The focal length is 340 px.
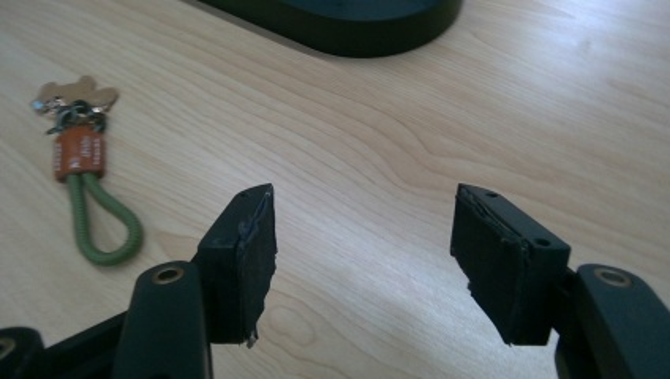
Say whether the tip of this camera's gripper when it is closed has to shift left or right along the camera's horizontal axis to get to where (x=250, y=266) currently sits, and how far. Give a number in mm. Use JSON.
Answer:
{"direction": "left", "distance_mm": 27}

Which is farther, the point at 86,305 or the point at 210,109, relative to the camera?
the point at 210,109

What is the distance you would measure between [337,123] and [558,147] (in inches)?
5.11

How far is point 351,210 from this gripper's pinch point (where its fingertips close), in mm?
74

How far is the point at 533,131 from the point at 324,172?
12.6cm

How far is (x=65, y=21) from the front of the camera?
0.936 feet

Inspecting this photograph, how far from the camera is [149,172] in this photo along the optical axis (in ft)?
0.679

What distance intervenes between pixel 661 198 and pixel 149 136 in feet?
0.970

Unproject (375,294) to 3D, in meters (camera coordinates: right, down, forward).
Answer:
(0.020, 0.051, 0.165)

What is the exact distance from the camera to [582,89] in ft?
0.708

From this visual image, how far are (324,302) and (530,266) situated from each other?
11.3 cm

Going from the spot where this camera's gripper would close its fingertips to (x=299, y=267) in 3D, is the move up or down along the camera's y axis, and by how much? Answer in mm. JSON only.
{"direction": "down", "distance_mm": 33}

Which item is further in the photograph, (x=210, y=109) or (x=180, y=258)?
(x=210, y=109)

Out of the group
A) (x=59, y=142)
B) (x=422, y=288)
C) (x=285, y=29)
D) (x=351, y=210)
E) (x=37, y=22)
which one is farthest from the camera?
(x=37, y=22)

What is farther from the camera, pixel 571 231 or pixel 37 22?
pixel 37 22

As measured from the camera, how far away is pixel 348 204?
0.189 m

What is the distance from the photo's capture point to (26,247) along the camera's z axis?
0.189 m

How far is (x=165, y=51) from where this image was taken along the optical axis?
0.259 m

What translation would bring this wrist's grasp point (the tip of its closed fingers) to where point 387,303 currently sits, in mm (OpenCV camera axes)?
(17, 48, 50)

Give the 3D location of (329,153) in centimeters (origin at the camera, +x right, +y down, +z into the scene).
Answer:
(-0.3, -2.1, 20.5)

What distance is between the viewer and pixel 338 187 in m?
0.194

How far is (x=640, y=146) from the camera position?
194mm

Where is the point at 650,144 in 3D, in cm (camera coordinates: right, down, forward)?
(18.0, -2.5, 19.4)

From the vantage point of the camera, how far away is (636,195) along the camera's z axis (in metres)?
0.180

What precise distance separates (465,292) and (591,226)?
0.076 metres

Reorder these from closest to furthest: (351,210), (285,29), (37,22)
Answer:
(351,210) < (285,29) < (37,22)

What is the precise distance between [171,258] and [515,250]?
0.547ft
